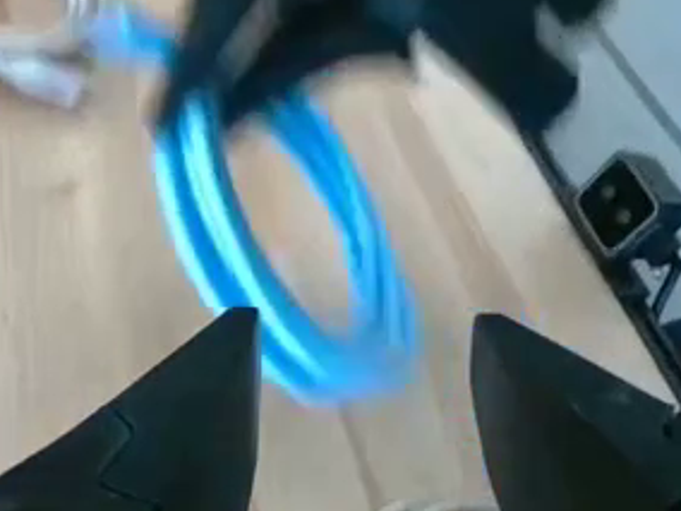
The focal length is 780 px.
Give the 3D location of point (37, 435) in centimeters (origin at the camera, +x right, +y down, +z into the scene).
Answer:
(-10.5, 6.2, 26.7)

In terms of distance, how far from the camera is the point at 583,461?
0.08m

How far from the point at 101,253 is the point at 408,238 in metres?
0.15

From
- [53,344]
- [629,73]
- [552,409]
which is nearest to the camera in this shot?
[552,409]

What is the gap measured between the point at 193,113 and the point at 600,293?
0.28 meters

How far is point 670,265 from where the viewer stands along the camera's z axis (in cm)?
42.2

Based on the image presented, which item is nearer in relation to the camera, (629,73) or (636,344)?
(636,344)

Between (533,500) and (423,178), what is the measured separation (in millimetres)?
354

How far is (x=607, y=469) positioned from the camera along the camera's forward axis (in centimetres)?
7.2

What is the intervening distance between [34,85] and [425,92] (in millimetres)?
239

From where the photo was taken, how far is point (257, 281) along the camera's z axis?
22.5cm

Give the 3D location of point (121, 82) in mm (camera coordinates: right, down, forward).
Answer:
(-113, -89, 390)

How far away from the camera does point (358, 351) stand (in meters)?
0.24

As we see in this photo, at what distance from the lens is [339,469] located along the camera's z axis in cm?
30.5

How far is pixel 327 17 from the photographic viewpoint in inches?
8.78

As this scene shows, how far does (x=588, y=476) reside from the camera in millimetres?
75

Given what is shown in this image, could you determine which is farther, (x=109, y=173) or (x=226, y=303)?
(x=109, y=173)

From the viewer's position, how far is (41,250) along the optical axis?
312mm

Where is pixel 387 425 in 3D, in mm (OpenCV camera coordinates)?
(19, 69, 325)

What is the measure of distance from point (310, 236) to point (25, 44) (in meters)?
0.16

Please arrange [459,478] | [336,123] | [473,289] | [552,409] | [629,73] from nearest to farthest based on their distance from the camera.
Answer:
[552,409] < [459,478] < [473,289] < [336,123] < [629,73]

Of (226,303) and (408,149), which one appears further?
(408,149)

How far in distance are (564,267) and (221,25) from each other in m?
0.28
